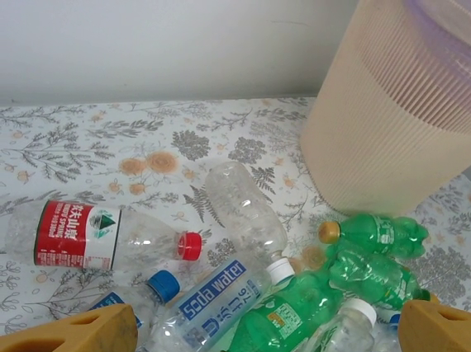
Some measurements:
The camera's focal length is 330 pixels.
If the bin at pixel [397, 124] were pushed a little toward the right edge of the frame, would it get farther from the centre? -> yes
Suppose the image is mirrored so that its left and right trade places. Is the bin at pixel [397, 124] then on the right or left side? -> left
